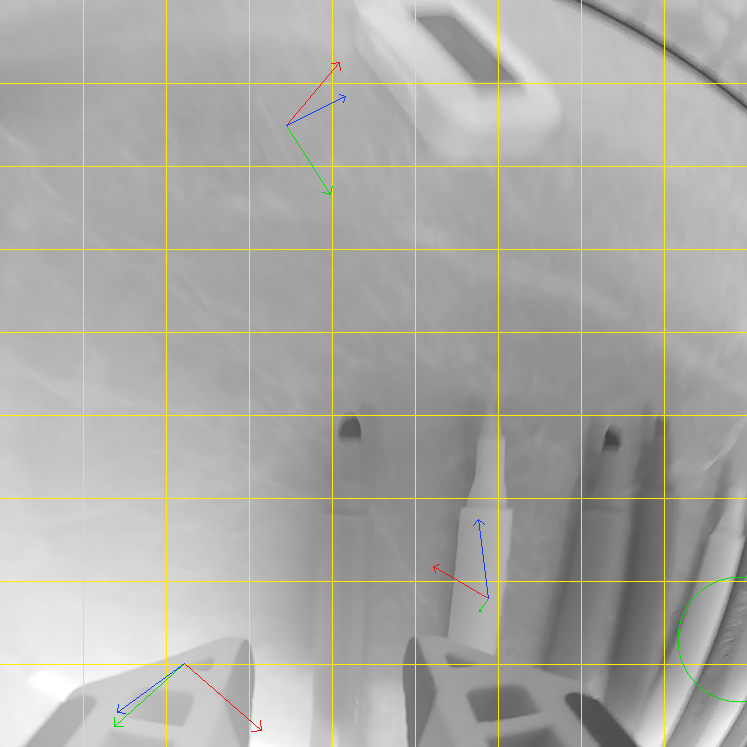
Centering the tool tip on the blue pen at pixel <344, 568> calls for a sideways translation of 0.2 inches right.
